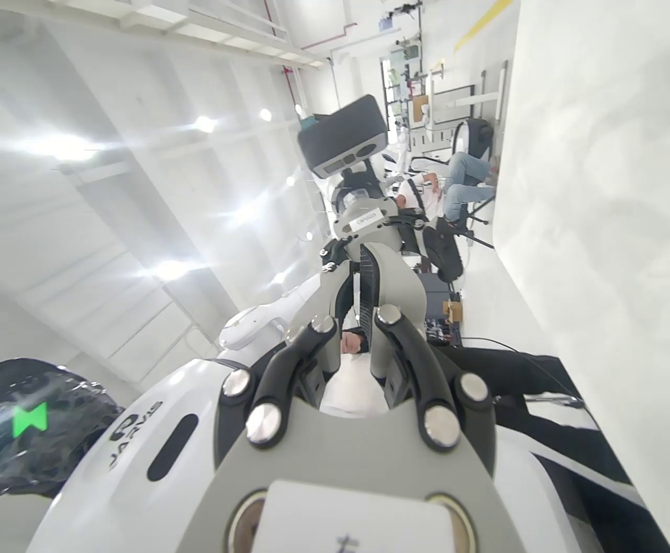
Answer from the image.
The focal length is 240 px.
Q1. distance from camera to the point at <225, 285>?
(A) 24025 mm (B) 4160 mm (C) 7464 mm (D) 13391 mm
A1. (B) 4160 mm

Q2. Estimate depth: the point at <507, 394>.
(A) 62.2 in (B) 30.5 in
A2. (B) 30.5 in

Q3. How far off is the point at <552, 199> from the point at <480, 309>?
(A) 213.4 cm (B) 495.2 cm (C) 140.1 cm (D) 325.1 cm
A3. (D) 325.1 cm

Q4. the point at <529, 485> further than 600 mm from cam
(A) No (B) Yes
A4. (A) No

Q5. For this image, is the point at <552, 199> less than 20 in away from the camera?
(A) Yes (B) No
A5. (A) Yes

